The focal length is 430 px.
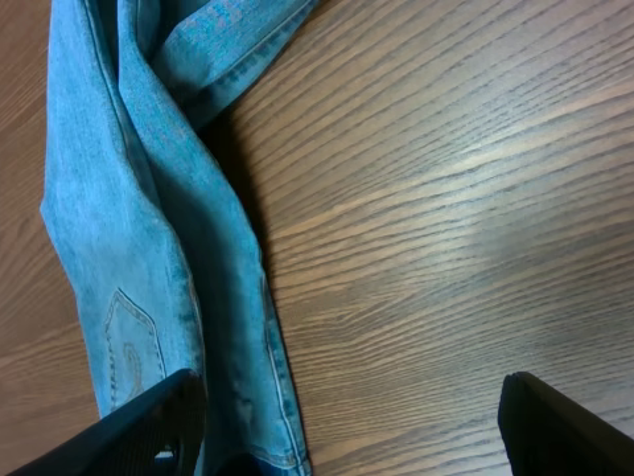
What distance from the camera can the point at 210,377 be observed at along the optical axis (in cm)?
34.0

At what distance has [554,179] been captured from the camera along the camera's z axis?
0.232 meters

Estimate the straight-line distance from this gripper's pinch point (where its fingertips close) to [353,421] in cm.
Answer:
24.1

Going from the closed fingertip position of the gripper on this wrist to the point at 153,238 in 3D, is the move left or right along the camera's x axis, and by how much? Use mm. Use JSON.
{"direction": "left", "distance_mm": 112}

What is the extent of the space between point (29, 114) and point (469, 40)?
0.418 m

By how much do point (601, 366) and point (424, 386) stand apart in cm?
10.8

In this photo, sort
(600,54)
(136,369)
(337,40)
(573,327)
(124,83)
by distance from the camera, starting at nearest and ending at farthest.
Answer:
(600,54) → (573,327) → (124,83) → (337,40) → (136,369)

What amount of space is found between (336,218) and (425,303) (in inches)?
3.29

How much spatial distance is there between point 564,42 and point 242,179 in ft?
0.751

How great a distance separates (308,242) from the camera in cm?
31.1

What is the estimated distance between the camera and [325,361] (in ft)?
1.041

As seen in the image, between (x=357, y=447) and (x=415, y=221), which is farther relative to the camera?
(x=357, y=447)

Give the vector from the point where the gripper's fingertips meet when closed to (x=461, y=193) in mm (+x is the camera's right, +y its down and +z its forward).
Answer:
(82, -62, 163)

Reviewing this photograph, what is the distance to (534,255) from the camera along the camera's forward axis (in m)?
0.242

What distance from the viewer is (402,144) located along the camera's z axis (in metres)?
0.271

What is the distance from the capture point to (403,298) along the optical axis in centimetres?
28.3

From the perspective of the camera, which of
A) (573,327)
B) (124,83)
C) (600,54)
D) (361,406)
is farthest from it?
(361,406)

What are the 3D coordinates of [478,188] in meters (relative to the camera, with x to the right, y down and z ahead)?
(0.098, -0.030, 0.252)

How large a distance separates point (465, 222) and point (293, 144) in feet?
0.431

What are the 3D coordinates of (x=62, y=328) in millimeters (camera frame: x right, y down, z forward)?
(-259, 92, 458)

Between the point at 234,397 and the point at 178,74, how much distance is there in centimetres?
23.5

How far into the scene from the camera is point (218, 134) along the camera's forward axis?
33.6 cm

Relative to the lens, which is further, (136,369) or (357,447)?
(136,369)

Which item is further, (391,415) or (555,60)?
(391,415)

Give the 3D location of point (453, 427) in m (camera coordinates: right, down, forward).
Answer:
(0.091, 0.126, 0.278)

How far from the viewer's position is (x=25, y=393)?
0.502 m

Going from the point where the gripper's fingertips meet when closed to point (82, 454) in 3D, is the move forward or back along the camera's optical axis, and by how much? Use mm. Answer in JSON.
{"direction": "back", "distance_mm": 33}
